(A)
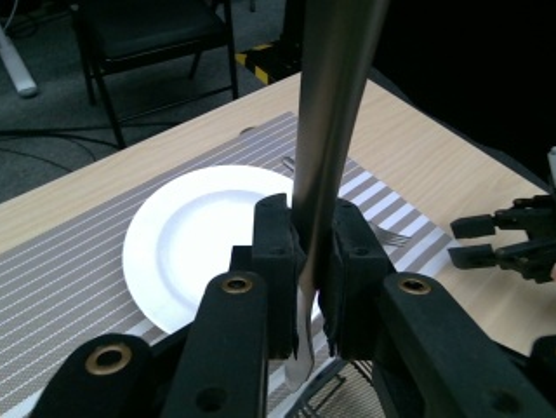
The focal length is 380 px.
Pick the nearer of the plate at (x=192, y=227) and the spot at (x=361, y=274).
the spot at (x=361, y=274)
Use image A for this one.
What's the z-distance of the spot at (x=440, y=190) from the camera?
around 49.5 centimeters
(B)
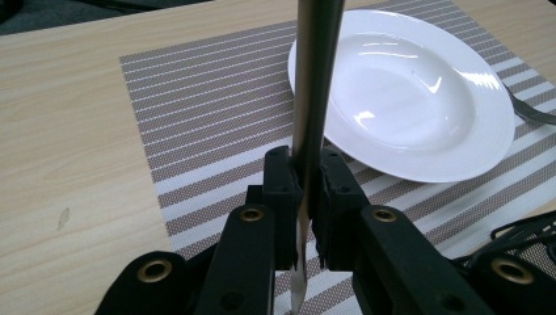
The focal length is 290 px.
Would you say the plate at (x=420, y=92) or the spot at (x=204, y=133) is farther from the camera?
the plate at (x=420, y=92)
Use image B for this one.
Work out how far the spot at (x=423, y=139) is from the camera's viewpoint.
around 26.3 centimeters
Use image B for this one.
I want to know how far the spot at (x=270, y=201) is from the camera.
around 7.9 centimeters
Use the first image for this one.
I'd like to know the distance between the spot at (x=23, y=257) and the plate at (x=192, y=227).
around 17.2 centimeters
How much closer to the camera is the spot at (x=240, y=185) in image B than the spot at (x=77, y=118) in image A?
120.8 centimeters
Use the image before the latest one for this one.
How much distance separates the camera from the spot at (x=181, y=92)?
around 154.6 centimeters
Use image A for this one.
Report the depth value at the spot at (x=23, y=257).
around 37.9 centimeters
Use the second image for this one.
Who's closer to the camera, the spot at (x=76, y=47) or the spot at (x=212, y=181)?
the spot at (x=212, y=181)
